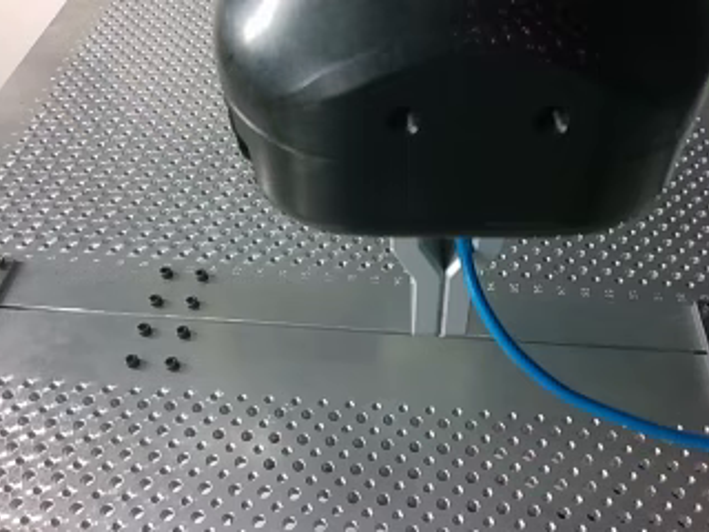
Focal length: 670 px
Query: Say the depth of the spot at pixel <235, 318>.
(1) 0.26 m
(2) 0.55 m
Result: 2
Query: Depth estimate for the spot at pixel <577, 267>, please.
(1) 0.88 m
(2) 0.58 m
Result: 2
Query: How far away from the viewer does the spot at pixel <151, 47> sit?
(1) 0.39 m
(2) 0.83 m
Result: 2
